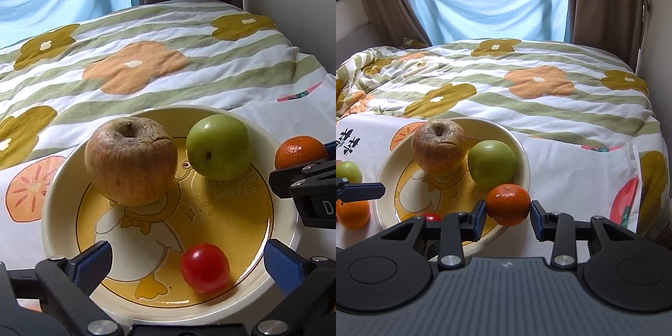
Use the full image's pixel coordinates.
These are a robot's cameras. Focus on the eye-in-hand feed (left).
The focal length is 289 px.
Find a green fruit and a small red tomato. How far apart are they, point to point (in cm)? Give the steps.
Green fruit: at (218, 147), depth ~ 21.7 cm
Small red tomato: at (204, 267), depth ~ 17.6 cm
Offset in the image plane ~ 8.0 cm
Depth offset = 21.7 - 17.6 = 4.1 cm
Total distance = sqrt(offset in the image plane**2 + depth offset**2) = sqrt(8.0**2 + 4.1**2) = 9.0 cm
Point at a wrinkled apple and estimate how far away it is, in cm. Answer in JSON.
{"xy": [131, 166], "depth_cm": 19.2}
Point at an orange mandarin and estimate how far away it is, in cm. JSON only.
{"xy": [299, 153], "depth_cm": 17.3}
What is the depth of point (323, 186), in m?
0.10
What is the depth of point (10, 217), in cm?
24.9
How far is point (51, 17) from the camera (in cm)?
119.2
